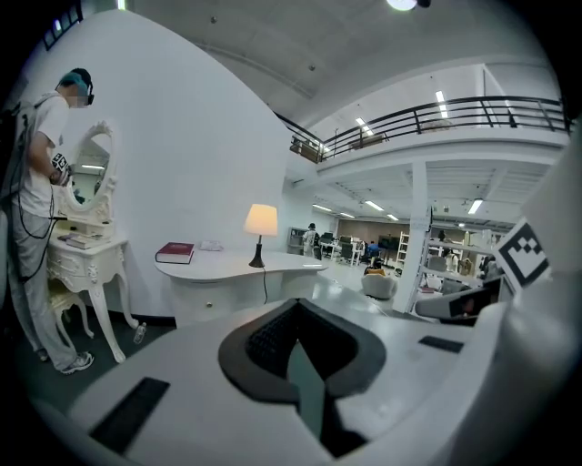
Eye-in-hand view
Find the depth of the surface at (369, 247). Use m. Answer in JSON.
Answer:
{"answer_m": 5.9}
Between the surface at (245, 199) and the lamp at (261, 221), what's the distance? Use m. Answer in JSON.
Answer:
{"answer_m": 0.5}
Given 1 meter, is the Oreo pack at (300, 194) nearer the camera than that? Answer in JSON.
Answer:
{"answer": null}
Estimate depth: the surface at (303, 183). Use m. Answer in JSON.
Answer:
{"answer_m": 4.3}
